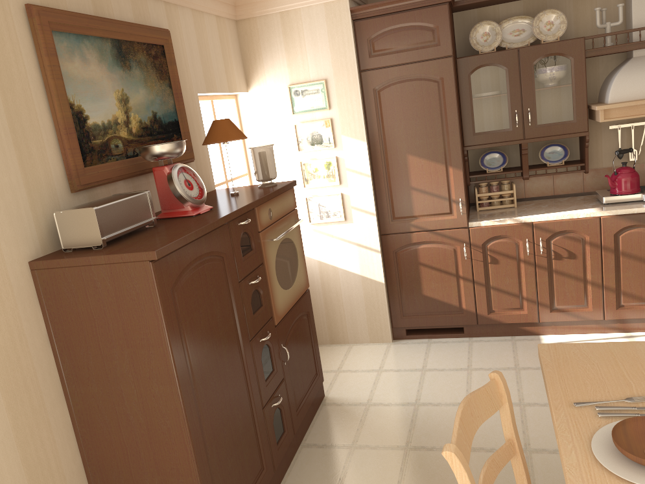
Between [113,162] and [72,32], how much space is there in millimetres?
526

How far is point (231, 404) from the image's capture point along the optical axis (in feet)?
7.62

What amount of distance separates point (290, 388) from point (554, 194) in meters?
2.52

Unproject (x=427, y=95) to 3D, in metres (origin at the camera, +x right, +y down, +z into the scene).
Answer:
(0.68, -0.95, 3.73)

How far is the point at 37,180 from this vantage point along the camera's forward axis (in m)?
2.06

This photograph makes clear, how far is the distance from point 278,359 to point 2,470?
130 centimetres

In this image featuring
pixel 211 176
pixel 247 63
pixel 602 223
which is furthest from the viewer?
pixel 247 63

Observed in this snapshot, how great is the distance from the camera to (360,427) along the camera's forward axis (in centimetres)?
315

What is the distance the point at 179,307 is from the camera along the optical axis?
2006 millimetres

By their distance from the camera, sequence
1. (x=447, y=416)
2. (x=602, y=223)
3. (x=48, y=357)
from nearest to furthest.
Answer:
(x=48, y=357) < (x=447, y=416) < (x=602, y=223)

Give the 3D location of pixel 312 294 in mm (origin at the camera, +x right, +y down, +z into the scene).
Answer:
(-77, 392, 4258)

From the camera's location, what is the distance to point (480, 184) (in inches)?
164

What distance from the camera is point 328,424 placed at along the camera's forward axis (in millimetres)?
3224

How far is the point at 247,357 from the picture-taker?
2.50m

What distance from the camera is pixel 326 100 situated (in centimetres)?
386

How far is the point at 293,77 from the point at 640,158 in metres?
2.49

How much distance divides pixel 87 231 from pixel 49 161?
13.3 inches

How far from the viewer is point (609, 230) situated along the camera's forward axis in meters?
3.65

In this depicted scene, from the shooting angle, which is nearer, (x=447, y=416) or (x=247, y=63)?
(x=447, y=416)

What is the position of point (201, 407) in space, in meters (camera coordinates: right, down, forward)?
(-0.44, 0.61, 2.10)

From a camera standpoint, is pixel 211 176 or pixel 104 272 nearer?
pixel 104 272

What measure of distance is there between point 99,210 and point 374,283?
7.97 ft

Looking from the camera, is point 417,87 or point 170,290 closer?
point 170,290
